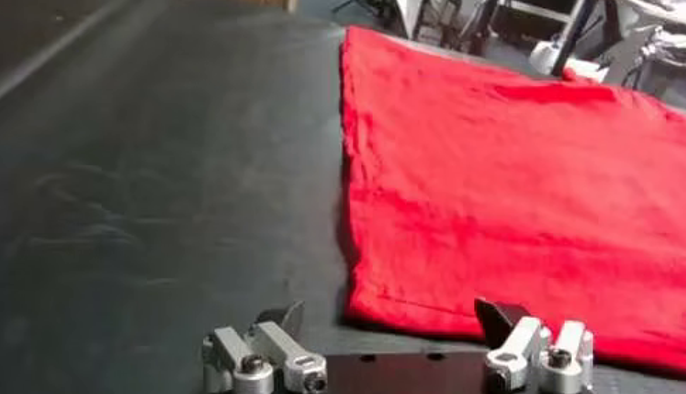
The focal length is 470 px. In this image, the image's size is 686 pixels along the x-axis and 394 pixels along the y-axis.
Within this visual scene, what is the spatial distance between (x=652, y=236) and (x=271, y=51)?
38.5 centimetres

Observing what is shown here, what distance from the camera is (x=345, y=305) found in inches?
9.38

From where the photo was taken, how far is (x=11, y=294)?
205 mm

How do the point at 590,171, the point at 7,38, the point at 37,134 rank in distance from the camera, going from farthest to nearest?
the point at 590,171, the point at 7,38, the point at 37,134

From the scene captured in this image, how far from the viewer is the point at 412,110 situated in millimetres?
433

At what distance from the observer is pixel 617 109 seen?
0.562m

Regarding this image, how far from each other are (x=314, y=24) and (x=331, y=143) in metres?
0.256

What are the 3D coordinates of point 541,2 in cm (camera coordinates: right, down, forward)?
(161.4, -158.3, 366.3)

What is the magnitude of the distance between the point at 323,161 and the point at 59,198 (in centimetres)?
16.3

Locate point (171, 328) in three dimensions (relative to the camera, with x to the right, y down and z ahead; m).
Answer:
(-0.075, 0.058, 0.208)

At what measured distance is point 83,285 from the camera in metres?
0.216

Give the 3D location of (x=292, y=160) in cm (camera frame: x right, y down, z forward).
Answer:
(-3.5, -2.6, 33.2)

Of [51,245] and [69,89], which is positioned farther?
[69,89]

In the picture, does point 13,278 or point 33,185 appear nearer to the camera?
point 13,278

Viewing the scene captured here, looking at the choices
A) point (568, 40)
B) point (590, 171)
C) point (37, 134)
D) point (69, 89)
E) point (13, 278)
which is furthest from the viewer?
point (568, 40)

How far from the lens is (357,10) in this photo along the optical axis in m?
3.356

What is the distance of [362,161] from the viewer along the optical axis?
34.2cm

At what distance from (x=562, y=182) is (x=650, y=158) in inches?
6.48

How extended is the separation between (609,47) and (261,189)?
9.991 feet

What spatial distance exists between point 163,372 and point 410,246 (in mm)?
151

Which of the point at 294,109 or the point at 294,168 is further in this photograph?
the point at 294,109

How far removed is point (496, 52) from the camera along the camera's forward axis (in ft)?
10.961

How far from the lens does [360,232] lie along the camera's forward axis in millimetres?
282
